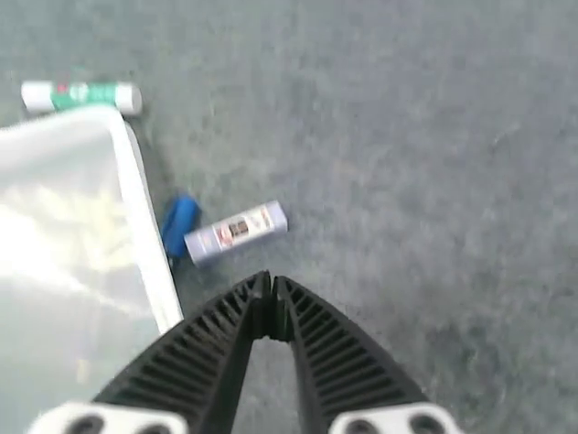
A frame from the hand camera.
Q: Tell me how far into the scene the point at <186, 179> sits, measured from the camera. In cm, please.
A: 27.9 centimeters
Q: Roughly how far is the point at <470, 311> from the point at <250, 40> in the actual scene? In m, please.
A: 0.271 meters
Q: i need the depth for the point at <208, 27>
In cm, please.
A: 36.0 centimeters
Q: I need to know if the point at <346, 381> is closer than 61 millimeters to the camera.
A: nope
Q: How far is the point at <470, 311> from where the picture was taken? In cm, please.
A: 22.5 centimeters
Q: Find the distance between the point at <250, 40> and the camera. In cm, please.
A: 35.0 centimeters
